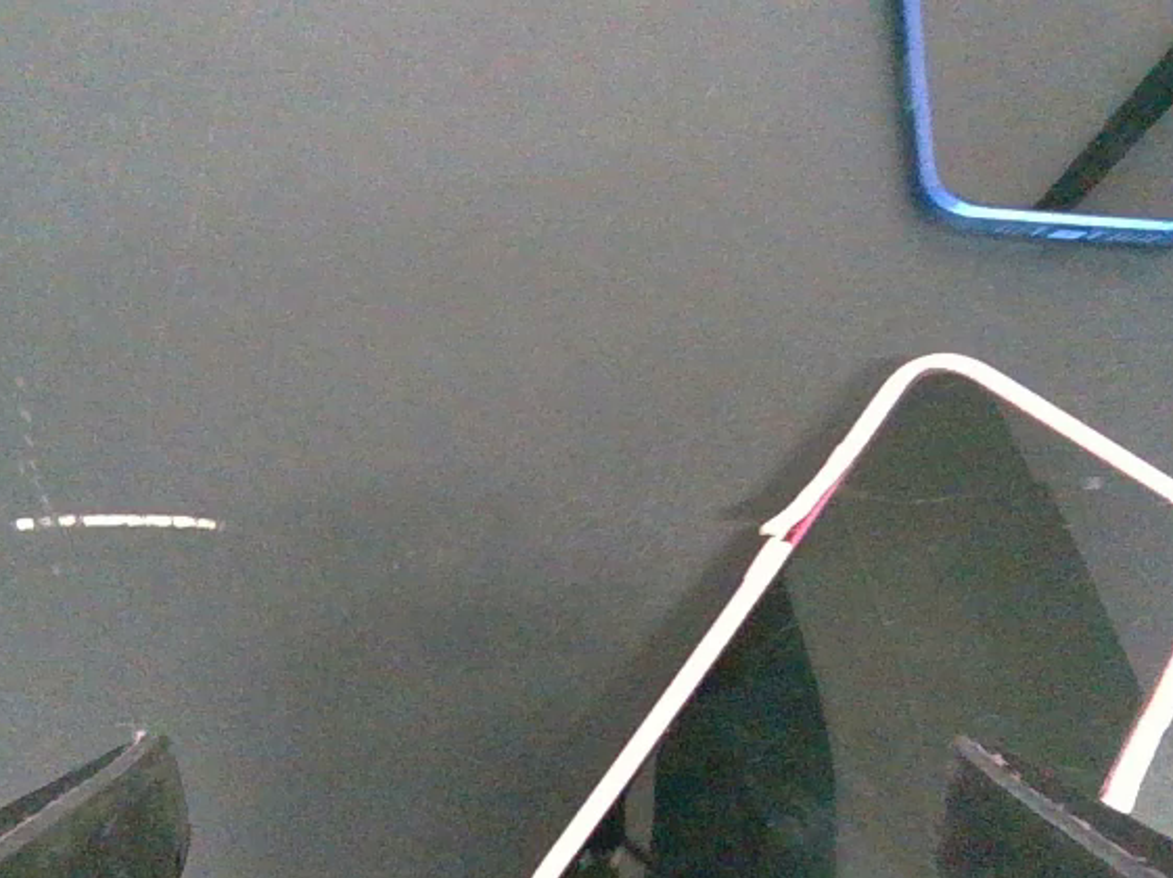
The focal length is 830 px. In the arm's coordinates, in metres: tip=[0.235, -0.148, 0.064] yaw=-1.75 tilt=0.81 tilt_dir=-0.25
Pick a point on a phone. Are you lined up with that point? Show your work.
Phone: at (992, 575)
Where the gripper would land if lowered straight down: (538, 802)
Offset right in the picture ≈ 0.093 m
Offset up in the picture ≈ 0.045 m
Picture right, in the arm's axes = (cos(yaw), sin(yaw)) = (cos(-1.75), sin(-1.75)) = (-0.178, -0.984)
Picture up, in the arm's axes = (-sin(yaw), cos(yaw)) = (0.984, -0.178)
Move = offset right × picture right + offset up × picture up = 0.093 × (-0.178, -0.984) + 0.045 × (0.984, -0.178) = (0.028, -0.100) m
Target = tip + move = (0.235, -0.148) + (0.028, -0.100) = (0.263, -0.248) m
Distance to move = √(0.028² + (-0.100)²) = 0.104 m
Lined up (within 0.02 m)? 0.104 ≥ 0.02, so no
